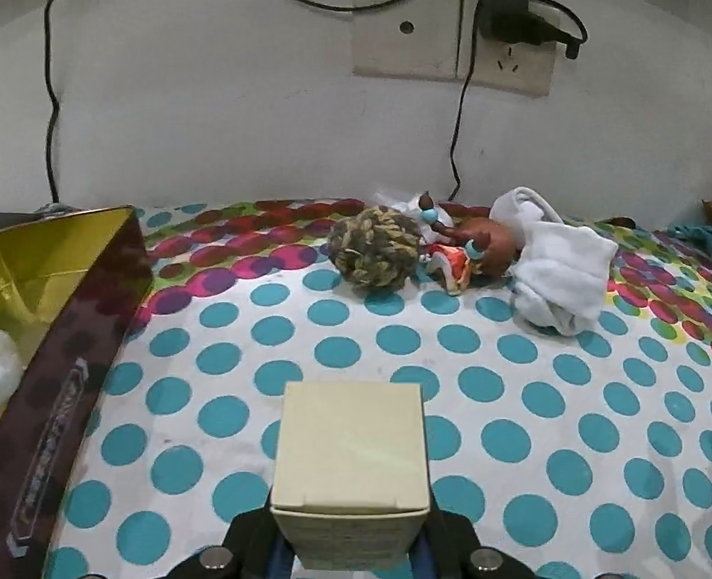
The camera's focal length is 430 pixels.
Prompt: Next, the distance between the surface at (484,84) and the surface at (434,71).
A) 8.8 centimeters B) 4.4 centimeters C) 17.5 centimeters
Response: B

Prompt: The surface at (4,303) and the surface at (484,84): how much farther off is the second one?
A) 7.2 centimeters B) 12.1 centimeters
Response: A

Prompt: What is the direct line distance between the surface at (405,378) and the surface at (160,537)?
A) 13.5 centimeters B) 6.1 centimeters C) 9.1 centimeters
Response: A

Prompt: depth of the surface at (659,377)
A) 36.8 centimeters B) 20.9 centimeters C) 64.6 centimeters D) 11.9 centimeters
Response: B

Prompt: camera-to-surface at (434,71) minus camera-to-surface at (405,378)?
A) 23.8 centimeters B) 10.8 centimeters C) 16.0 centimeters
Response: B

